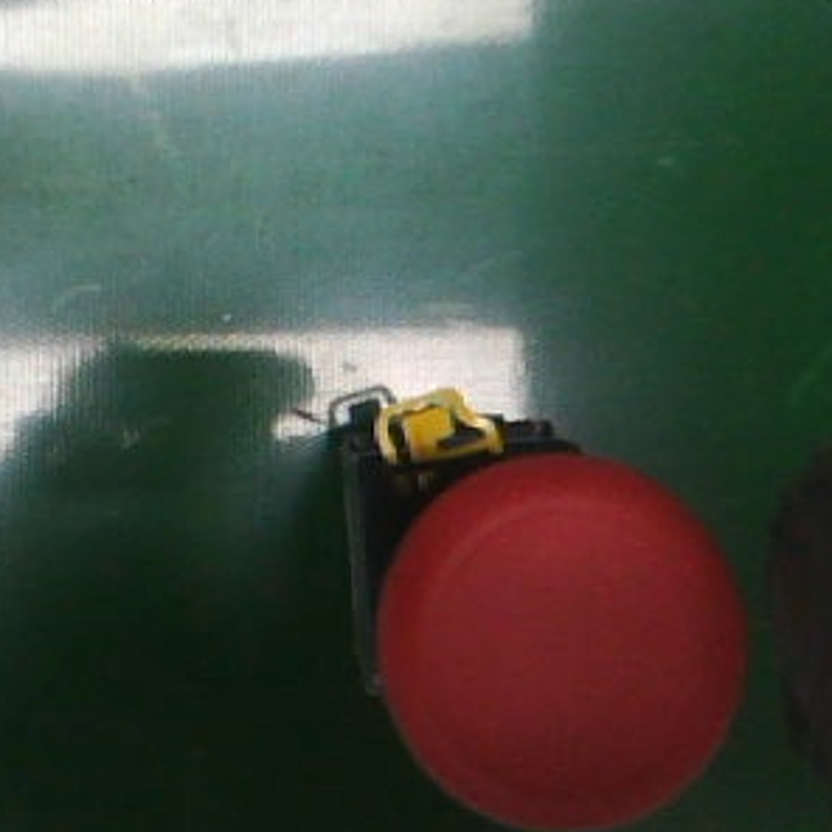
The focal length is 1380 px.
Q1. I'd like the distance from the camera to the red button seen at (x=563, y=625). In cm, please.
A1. 13.6 centimetres

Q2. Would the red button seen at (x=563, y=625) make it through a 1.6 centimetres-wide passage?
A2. No

